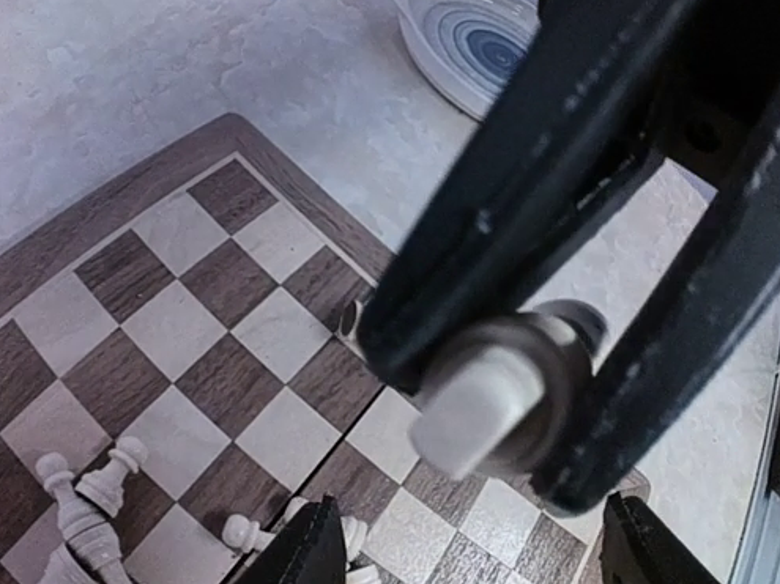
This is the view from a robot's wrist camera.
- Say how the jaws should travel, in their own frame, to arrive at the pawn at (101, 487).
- 11.1 centimetres left, 3.6 centimetres down, 2.7 centimetres forward
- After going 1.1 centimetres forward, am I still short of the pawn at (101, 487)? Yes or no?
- yes
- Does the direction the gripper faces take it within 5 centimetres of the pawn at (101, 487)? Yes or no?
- no
